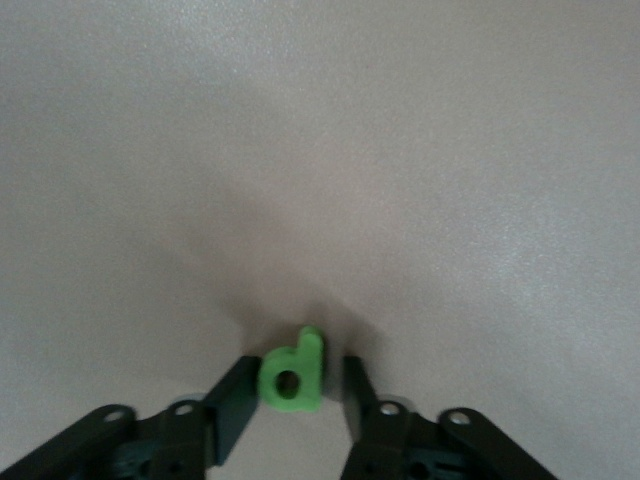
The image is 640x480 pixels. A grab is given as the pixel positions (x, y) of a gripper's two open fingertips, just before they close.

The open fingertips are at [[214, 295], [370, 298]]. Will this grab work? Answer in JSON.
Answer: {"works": false, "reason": "misses"}

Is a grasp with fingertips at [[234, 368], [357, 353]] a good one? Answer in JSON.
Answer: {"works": true}

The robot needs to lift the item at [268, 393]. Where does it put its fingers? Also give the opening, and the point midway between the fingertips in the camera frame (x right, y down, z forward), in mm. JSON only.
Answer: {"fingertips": [[240, 356], [350, 360]], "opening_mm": 42, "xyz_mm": [-10, 43, 145]}

